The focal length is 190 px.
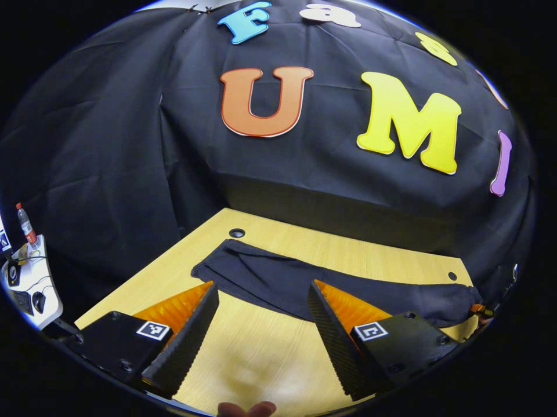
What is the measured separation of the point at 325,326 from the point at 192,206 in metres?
0.753

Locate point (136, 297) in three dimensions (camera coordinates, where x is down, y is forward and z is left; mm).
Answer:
(232, 285, 322)

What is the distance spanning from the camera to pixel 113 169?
0.471 metres

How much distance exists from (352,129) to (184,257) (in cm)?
60.8

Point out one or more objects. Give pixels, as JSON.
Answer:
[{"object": "table", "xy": [246, 353]}]

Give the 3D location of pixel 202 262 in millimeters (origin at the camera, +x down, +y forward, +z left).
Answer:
(159, 430, 195)

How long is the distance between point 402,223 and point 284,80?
612mm

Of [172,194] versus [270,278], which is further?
[172,194]

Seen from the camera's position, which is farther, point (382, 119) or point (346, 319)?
point (382, 119)

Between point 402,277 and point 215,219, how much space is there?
670 mm

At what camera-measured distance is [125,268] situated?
0.591 m

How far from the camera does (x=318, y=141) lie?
479 mm

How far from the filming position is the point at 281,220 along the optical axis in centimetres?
66.7

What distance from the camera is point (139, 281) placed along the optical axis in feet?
1.086

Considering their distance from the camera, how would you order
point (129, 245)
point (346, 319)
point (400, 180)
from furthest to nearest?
point (129, 245) > point (400, 180) > point (346, 319)

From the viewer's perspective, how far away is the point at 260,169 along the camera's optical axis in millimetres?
565

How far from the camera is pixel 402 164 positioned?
419mm

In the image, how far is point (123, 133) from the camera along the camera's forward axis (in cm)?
45.2
